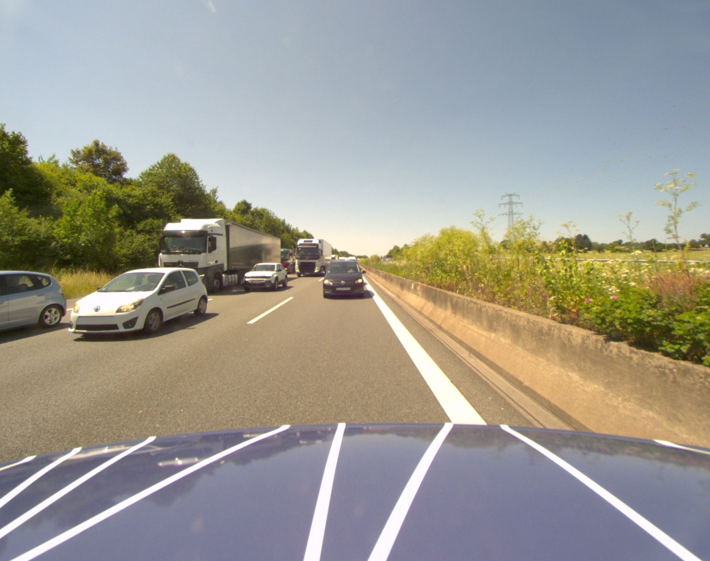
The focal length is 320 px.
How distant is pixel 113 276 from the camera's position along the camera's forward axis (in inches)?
883

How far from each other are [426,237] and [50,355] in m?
11.5

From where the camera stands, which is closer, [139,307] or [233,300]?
[139,307]

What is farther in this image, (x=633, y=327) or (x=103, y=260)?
(x=103, y=260)

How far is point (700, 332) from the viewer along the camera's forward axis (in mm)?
2252

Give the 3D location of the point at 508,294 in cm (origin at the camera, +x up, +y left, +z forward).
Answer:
(-24, -279, 593)

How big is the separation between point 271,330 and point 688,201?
23.9 feet

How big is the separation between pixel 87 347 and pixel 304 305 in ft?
22.4

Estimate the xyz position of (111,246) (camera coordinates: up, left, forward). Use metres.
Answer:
(2.39, 16.85, 21.09)

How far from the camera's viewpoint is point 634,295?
315 centimetres

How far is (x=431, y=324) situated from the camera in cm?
805

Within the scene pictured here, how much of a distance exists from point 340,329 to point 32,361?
19.4 ft

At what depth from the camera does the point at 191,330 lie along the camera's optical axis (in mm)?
8014

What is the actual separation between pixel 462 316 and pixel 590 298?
2.99m

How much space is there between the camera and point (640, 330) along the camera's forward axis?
2556mm

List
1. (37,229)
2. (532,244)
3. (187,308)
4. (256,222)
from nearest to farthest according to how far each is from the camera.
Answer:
1. (532,244)
2. (187,308)
3. (37,229)
4. (256,222)

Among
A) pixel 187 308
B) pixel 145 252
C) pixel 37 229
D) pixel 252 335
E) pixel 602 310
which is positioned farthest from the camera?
pixel 145 252

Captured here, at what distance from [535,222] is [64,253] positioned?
26642 mm

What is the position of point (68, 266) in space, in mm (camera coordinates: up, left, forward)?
(979, 19879, 21067)

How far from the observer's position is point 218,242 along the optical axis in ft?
53.7

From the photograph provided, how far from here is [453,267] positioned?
296 inches

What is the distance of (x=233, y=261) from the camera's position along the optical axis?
18430 millimetres
